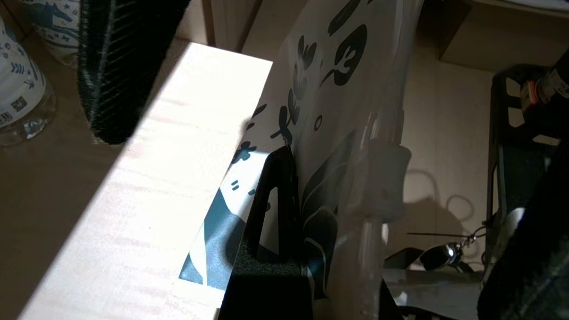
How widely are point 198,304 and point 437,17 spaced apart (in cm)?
175.0

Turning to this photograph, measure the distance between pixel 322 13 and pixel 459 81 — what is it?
5.049ft

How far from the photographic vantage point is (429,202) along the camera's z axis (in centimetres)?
115.0

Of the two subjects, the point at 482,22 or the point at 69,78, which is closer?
the point at 69,78

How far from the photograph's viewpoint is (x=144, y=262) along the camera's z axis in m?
0.216

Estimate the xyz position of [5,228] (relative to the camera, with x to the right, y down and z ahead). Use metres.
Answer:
(-0.188, 0.046, 0.219)

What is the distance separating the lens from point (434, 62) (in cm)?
150.6

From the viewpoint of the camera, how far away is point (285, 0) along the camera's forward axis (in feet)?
5.454

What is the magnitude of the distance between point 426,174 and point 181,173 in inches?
43.61

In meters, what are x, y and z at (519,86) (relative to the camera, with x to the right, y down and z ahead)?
(0.308, -0.096, 0.474)

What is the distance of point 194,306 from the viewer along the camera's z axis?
8.10 inches

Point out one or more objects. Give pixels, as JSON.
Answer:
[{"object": "printed bag", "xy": [331, 80]}, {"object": "toothbrush", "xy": [374, 186]}]

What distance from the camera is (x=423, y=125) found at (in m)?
1.321

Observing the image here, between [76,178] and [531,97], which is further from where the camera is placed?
[531,97]

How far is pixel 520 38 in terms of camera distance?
1.355 metres

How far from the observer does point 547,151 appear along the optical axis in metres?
0.418

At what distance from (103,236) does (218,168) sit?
9.1 cm

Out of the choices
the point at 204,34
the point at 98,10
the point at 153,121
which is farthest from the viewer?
the point at 204,34
